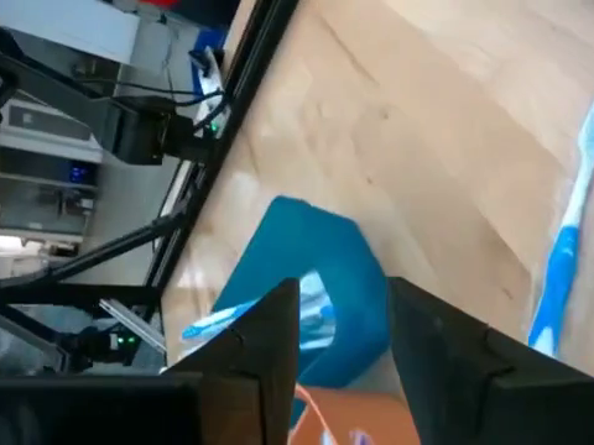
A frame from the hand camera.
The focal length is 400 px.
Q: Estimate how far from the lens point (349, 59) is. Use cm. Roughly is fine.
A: 36 cm
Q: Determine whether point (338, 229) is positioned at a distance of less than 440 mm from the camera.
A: yep
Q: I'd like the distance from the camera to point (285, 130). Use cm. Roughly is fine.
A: 44 cm
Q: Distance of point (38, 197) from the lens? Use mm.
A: 4455 mm
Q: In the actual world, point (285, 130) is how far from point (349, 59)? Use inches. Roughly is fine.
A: 4 in
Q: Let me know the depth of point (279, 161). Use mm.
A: 448 mm
